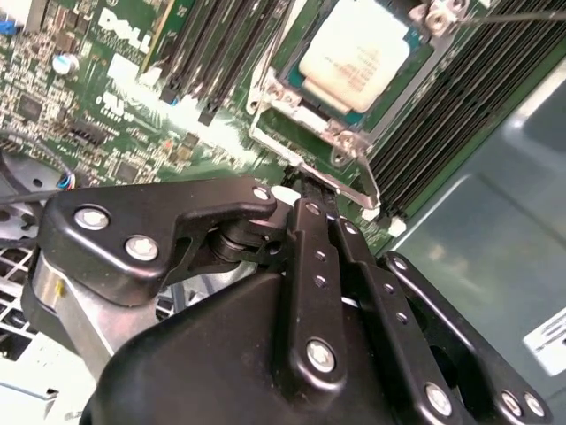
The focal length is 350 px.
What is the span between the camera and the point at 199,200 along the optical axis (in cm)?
9.7

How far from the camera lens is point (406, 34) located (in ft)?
0.546

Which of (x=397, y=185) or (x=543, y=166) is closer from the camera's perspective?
(x=543, y=166)

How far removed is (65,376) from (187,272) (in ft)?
0.405

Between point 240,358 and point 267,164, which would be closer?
point 240,358

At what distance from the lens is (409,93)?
18.4 centimetres

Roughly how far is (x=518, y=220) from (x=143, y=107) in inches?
7.65

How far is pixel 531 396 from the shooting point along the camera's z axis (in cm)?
9.0

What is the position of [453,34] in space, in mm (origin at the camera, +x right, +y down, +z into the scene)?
(84, -87, 171)

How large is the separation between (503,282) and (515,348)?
0.028 m

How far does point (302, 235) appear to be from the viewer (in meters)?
0.104

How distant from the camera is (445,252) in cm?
18.7

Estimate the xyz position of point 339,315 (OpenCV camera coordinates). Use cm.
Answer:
(1.3, 2.3, 7.7)

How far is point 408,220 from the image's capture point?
8.75 inches

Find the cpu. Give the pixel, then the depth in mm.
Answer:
[353,50], 168 mm

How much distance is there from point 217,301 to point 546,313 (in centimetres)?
12.5

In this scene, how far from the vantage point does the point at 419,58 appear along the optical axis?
0.176 m

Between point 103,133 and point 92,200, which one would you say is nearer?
point 92,200
